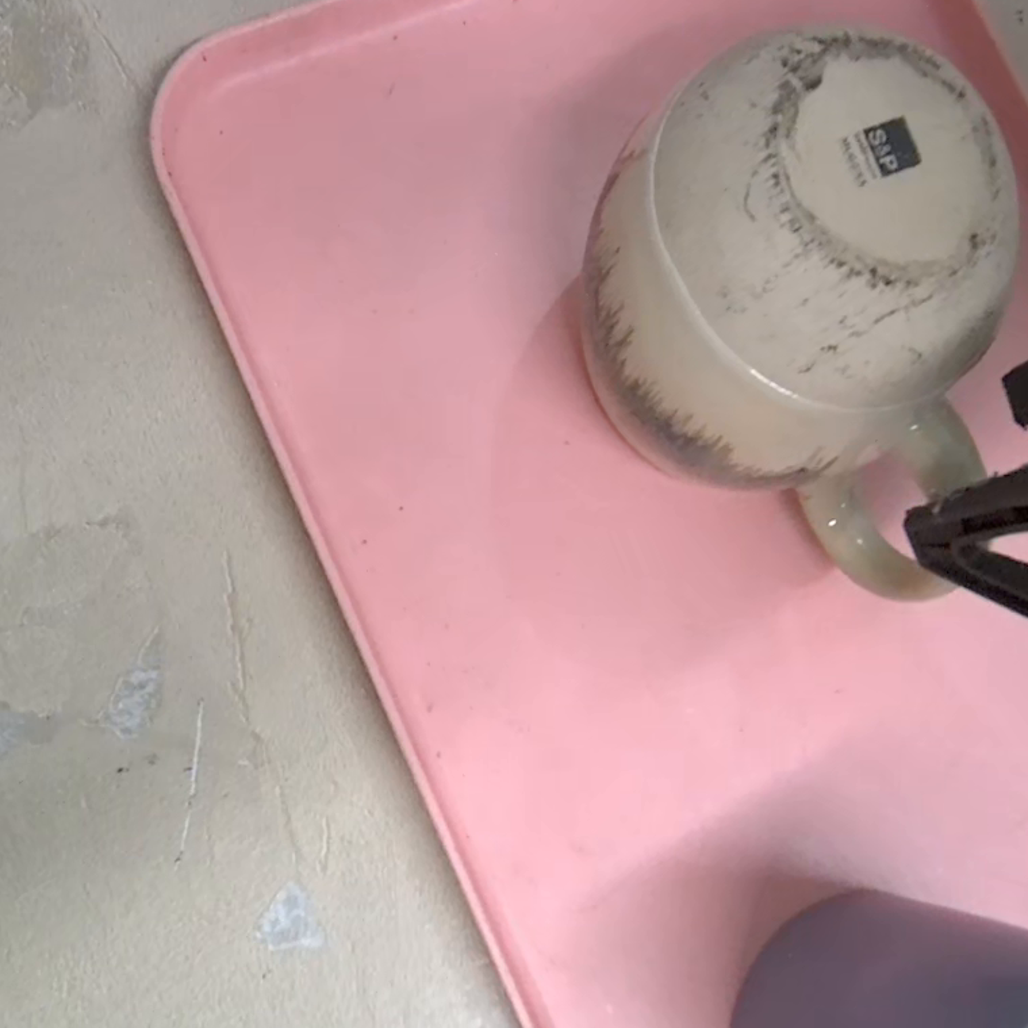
If a pan meant to centre the pink plastic tray @ (x=695, y=737) went the right way but far too far, which edge of the view would the pink plastic tray @ (x=695, y=737) drift toward, left or right?

left

If each half of the frame held a separate inventory, which half's inventory, left or right, would contain the mug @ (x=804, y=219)?

right

